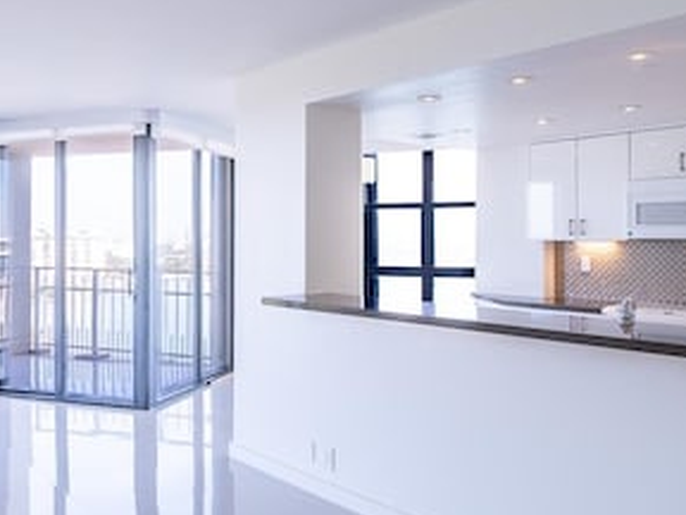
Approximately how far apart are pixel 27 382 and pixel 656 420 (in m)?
5.23

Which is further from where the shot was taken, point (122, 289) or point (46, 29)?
point (122, 289)

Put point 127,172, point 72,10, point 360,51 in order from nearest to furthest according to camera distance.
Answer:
point 72,10, point 360,51, point 127,172

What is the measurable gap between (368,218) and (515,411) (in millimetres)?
4369

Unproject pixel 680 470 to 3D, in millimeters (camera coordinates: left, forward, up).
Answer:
(-1159, 2603, -739)

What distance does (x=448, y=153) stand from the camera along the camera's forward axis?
23.0ft

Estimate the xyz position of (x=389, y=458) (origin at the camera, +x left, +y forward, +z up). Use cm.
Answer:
(-22, 357, -101)

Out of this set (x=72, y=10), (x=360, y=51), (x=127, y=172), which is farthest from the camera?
(x=127, y=172)

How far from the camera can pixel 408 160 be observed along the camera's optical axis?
717cm

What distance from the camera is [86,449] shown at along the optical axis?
4.56 metres

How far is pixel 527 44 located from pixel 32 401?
4.97 metres

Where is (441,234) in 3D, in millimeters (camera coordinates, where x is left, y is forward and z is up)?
(-953, 7046, 236)

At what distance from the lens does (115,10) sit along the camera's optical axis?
3.00 meters

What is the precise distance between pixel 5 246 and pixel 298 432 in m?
3.54

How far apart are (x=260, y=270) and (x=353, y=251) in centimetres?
59

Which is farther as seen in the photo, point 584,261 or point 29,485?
point 584,261

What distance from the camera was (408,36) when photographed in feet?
11.1

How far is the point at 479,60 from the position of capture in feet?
10.2

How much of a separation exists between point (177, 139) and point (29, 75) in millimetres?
1758

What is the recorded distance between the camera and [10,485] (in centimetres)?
386

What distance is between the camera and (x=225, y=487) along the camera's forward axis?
3.95 metres

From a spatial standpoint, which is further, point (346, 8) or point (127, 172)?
point (127, 172)

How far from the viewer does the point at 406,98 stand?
3.89m
